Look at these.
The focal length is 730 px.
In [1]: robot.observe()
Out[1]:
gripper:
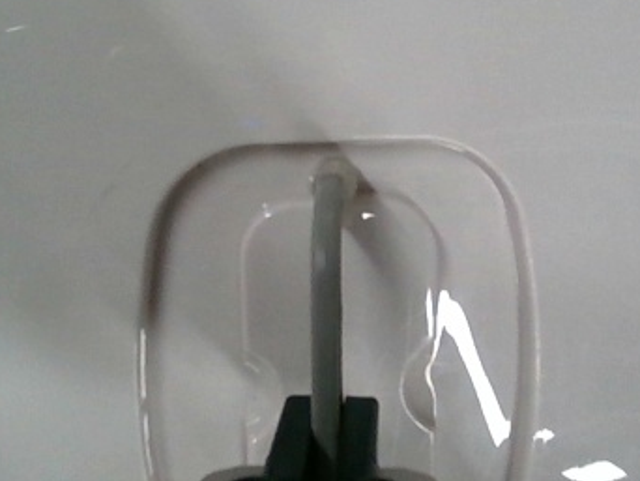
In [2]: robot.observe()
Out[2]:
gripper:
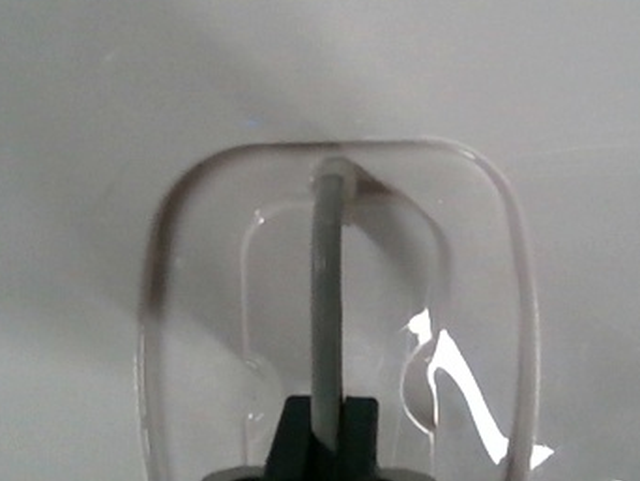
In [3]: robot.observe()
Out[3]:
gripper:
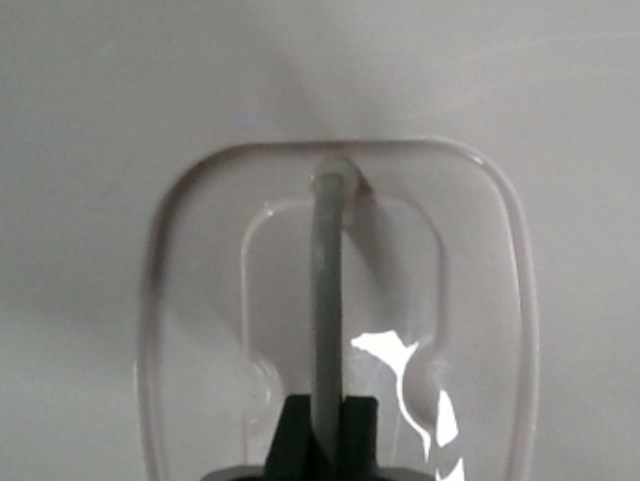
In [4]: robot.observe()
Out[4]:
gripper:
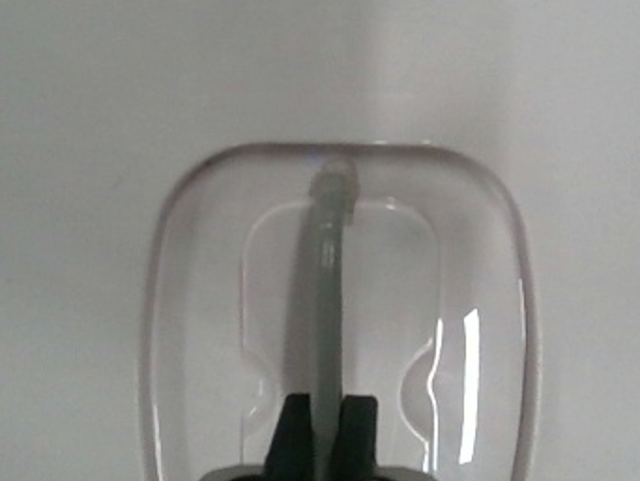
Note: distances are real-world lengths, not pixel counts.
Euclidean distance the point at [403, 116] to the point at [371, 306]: 5.3cm
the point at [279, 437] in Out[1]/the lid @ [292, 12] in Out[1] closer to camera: The point at [279, 437] in Out[1]
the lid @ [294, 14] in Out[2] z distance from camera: 18.2cm
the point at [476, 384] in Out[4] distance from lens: 20.6cm
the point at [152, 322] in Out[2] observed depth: 20.1cm
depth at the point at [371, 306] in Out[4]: 20.3cm
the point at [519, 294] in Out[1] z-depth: 18.9cm
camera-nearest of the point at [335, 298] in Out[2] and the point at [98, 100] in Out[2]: The point at [335, 298] in Out[2]
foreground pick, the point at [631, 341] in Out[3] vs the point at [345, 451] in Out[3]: The point at [345, 451] in Out[3]
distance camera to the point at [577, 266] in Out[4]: 19.7cm
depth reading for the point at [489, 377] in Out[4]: 20.6cm
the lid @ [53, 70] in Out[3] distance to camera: 17.3cm
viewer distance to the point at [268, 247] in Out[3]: 18.7cm
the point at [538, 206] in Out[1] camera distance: 18.5cm
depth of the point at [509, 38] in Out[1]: 17.6cm
